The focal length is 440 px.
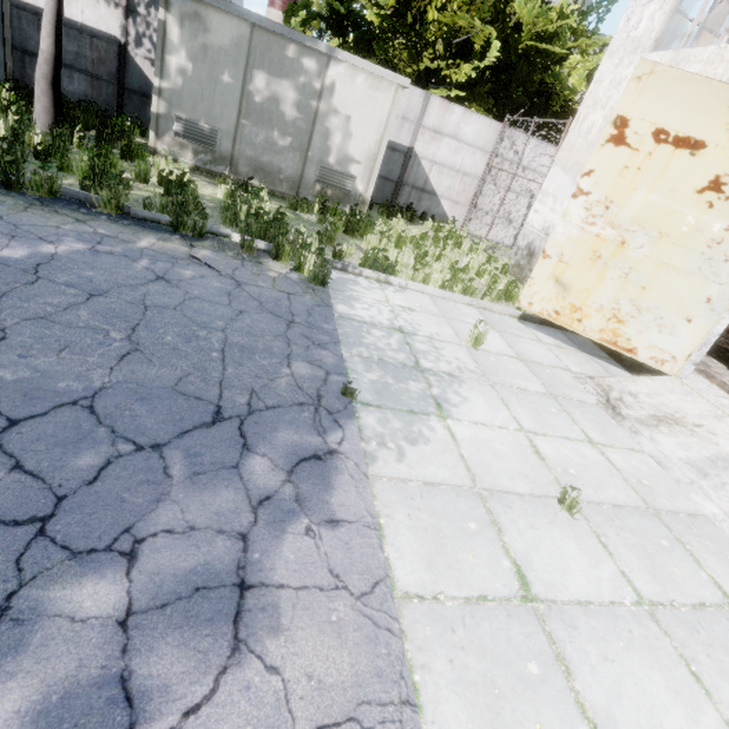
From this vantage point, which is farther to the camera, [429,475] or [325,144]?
[325,144]

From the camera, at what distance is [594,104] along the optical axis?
1043 cm

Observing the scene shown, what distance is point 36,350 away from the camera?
3.54 meters

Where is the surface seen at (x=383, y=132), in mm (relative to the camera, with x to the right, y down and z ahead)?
(506, -5853, 11241)

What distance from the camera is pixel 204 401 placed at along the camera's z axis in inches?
143

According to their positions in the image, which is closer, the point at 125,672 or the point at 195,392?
the point at 125,672

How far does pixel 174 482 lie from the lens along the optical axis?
285 cm

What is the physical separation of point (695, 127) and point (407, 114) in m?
10.2

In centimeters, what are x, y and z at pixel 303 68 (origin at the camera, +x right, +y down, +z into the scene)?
(-138, -680, 1035)

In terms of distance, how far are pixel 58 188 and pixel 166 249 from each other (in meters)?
2.00

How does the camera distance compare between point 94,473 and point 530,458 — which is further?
point 530,458

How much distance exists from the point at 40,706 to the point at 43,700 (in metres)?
0.02

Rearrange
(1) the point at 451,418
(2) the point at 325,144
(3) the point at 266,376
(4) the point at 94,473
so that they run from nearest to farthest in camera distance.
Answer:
(4) the point at 94,473, (3) the point at 266,376, (1) the point at 451,418, (2) the point at 325,144

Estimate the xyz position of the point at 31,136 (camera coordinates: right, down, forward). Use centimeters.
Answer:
(-584, -400, 807)

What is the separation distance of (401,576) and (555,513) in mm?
1739

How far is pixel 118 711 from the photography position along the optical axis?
180 cm

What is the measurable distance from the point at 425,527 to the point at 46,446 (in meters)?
2.52

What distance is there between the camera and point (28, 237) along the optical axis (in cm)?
517

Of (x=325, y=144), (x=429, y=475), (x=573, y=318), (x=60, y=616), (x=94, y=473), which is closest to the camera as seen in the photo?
(x=60, y=616)

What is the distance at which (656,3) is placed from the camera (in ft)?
30.1

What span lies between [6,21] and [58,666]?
14.6 meters

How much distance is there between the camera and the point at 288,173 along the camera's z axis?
11.4m

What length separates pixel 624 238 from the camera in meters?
6.84
